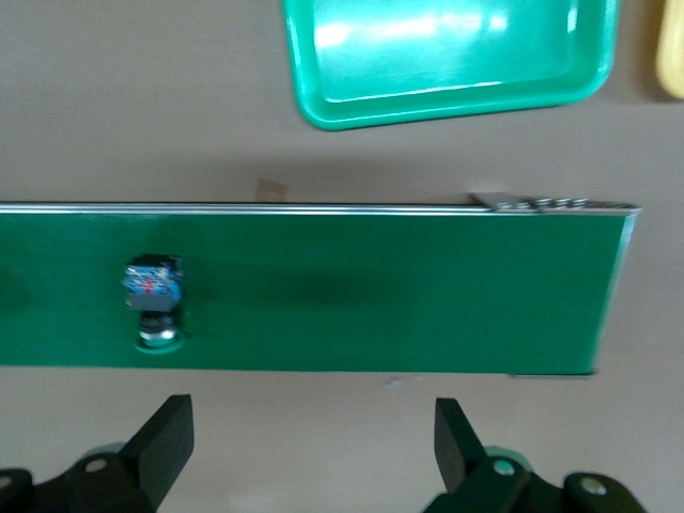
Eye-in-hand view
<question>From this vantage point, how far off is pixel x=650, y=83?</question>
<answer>~348 mm</answer>
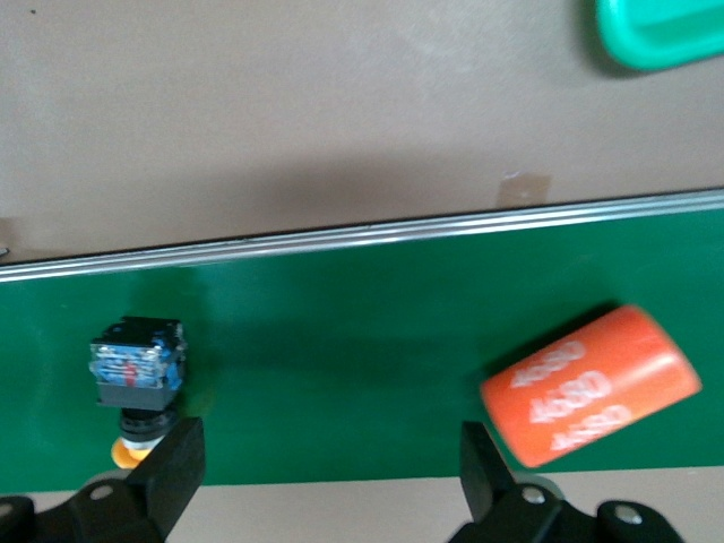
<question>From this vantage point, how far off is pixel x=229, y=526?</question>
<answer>~388 mm</answer>
